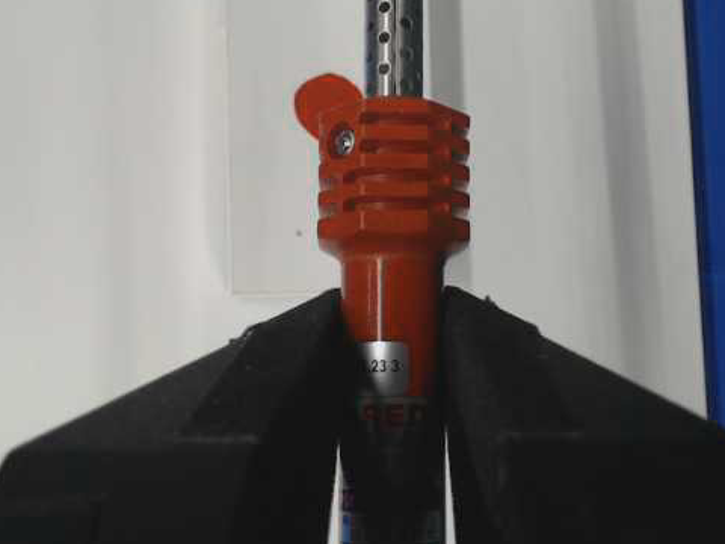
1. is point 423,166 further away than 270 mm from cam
Nope
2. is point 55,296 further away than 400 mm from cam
Nope
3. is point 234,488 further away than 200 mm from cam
Nope
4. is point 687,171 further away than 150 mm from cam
Yep
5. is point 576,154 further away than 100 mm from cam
Yep
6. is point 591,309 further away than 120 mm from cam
Yep
